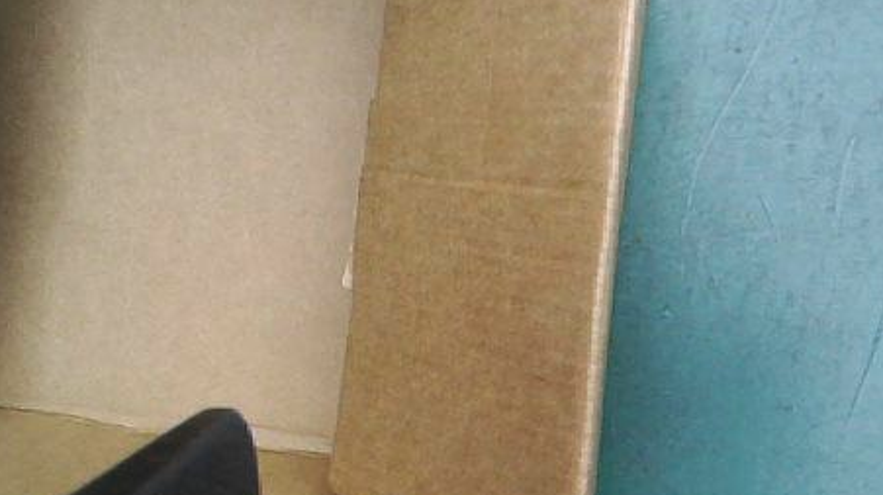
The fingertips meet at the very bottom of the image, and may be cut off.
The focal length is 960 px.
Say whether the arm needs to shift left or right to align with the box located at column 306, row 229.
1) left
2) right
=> 1)
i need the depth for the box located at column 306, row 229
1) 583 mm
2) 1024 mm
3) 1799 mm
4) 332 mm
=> 4)
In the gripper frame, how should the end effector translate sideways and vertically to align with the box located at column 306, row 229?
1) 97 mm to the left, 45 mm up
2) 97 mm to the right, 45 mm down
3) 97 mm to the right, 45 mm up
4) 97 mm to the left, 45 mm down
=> 4)
